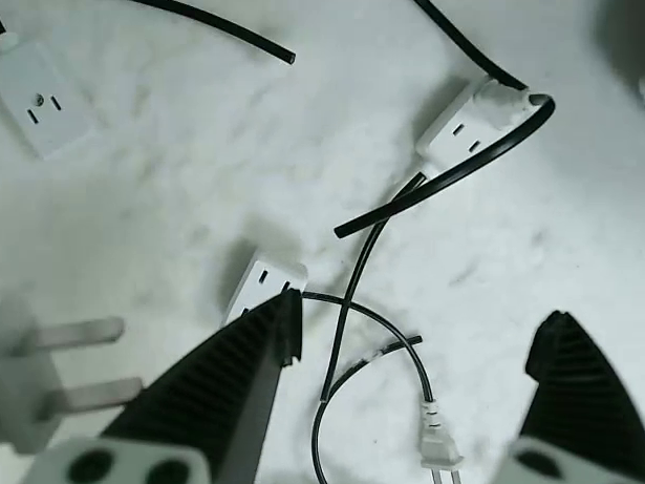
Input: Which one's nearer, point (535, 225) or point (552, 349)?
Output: point (552, 349)
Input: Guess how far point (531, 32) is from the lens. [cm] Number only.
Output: 26.1
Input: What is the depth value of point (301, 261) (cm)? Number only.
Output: 25.6
